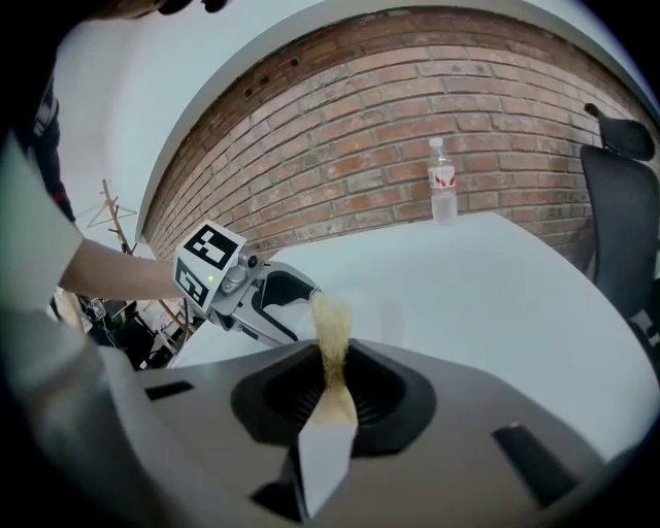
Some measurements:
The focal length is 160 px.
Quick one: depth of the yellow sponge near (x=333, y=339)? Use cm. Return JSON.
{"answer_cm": 9.4}

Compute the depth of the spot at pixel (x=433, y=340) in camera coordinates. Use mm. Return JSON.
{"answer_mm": 149}

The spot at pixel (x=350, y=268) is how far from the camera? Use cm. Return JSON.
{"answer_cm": 34.2}

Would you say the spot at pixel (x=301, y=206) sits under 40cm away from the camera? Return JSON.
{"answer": false}

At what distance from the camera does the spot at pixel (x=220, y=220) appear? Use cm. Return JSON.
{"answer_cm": 67.4}

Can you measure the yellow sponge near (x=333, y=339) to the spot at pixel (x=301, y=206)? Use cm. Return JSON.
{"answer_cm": 52.1}

